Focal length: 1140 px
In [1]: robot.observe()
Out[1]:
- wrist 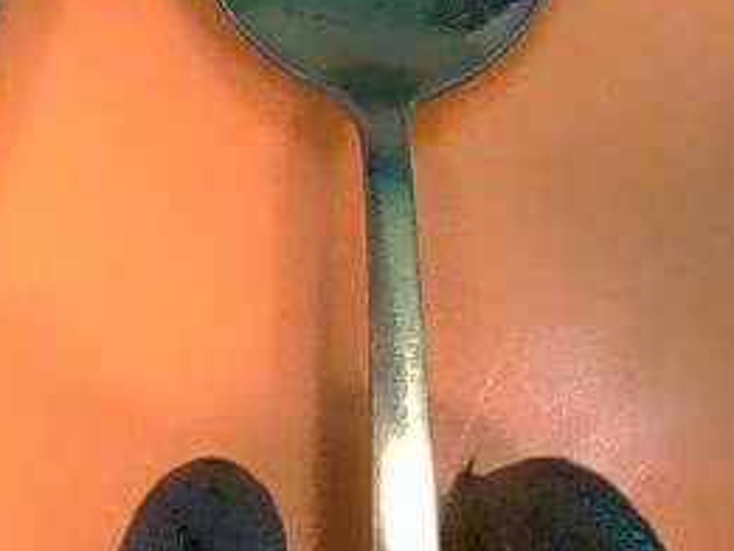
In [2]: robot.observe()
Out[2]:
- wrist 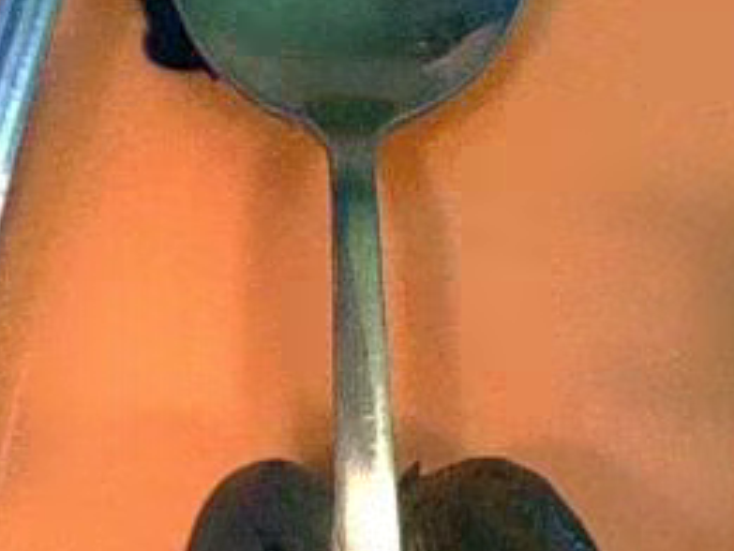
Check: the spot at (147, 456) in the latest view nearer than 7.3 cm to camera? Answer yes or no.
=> no
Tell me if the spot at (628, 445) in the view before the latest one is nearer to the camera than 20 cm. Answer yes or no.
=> yes
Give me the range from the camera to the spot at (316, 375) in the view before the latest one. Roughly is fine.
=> about 11 cm
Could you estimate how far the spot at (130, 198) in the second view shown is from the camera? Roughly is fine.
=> about 12 cm
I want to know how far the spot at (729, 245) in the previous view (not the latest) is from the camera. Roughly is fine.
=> about 12 cm
